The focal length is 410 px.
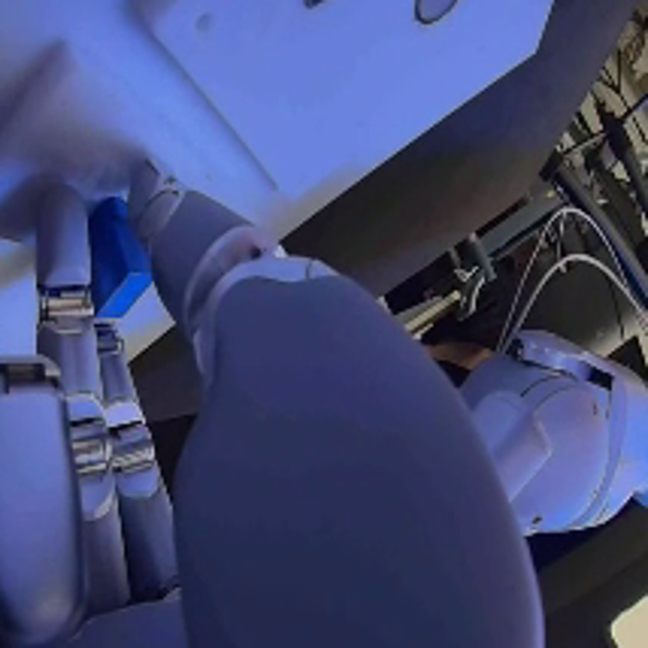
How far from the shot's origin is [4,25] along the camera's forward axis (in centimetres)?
5.8

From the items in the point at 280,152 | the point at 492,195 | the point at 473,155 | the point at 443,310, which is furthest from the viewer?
the point at 443,310

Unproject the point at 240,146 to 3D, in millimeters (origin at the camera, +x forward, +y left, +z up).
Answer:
(141, 28, 51)

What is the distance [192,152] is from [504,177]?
1.247ft

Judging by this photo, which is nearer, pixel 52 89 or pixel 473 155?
pixel 52 89

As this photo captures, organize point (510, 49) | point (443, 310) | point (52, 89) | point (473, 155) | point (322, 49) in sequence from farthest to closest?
point (443, 310) → point (473, 155) → point (510, 49) → point (322, 49) → point (52, 89)

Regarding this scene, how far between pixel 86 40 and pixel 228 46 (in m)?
0.035

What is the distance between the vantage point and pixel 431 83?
17.3 cm

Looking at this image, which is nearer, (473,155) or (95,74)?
(95,74)

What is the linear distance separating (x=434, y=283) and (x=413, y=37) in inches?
56.82

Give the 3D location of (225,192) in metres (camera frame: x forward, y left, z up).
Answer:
(0.154, 0.037, 0.042)

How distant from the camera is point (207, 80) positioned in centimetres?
9.9

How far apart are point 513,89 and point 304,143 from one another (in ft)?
0.589

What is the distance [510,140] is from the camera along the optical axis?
0.330 metres

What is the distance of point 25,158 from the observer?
0.079m

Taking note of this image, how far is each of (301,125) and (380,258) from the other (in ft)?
0.868

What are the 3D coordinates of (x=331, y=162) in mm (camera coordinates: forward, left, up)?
(177, -5, 56)

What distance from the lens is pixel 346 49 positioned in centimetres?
12.2

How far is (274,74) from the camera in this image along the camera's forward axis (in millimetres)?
112

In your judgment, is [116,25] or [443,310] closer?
[116,25]

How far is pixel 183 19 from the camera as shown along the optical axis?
0.080 meters

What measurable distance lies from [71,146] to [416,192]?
0.256m

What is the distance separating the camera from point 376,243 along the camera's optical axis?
0.356 meters
